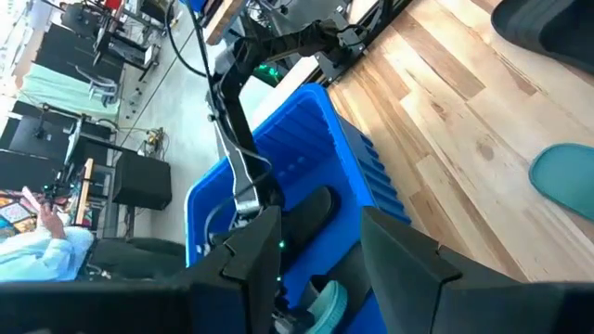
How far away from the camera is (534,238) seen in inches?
16.52

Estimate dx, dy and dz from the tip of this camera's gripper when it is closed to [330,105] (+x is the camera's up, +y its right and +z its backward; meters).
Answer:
(0.127, 0.043, -0.394)

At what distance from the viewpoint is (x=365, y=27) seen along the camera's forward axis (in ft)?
2.44

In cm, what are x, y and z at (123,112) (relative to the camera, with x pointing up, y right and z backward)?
(100.2, -307.1, -522.8)

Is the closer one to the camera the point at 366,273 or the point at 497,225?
the point at 497,225

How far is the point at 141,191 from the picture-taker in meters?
3.03

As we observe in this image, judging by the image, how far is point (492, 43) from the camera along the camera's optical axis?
0.54m

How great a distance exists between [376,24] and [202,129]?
2853 millimetres

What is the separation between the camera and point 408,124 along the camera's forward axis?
0.61 metres

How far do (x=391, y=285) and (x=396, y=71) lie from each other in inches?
26.48

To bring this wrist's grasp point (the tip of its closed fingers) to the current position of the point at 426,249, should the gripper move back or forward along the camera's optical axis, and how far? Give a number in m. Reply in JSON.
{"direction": "back", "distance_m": 0.037}

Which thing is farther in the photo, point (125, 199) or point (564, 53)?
point (125, 199)

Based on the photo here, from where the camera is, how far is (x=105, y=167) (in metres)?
3.40

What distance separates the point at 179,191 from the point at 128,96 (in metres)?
3.37

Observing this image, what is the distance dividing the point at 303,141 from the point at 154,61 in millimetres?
6216

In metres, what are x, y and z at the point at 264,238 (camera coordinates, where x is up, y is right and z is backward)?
(-0.018, -0.009, -0.077)

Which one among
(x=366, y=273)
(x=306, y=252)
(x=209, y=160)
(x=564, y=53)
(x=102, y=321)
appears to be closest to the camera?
(x=102, y=321)

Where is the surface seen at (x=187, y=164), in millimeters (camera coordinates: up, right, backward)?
(56, -1212, -3270)

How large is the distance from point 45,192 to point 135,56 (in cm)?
361.8

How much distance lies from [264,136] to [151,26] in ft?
21.09

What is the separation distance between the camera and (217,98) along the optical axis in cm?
47.8

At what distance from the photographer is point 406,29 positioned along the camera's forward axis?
0.69 m

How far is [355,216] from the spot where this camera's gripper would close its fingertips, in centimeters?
53.7

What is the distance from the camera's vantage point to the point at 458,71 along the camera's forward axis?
568 millimetres

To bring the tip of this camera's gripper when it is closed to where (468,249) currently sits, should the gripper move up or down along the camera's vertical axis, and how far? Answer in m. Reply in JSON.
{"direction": "down", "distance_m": 0.107}

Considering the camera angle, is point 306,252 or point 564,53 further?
point 306,252

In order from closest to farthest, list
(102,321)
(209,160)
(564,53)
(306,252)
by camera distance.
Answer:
(102,321), (564,53), (306,252), (209,160)
